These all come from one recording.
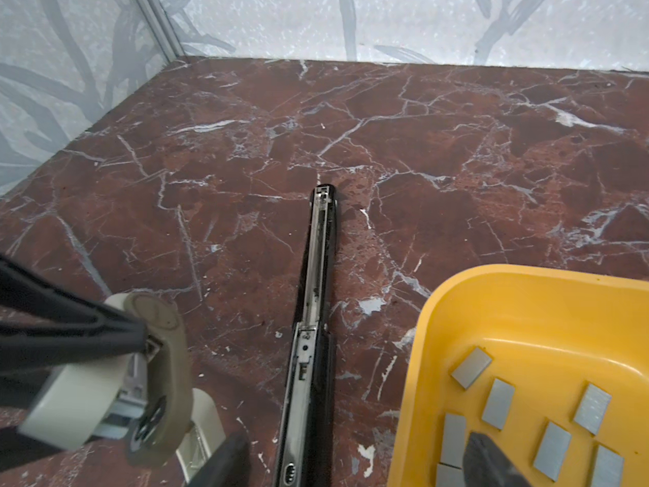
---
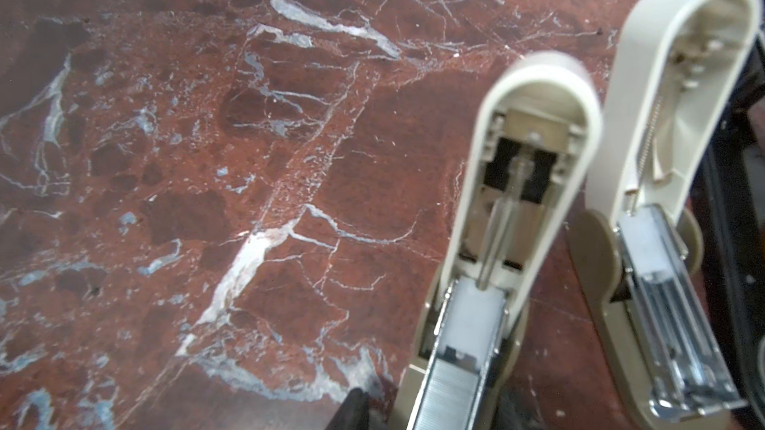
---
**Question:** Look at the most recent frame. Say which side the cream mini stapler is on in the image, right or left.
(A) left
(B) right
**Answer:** (B) right

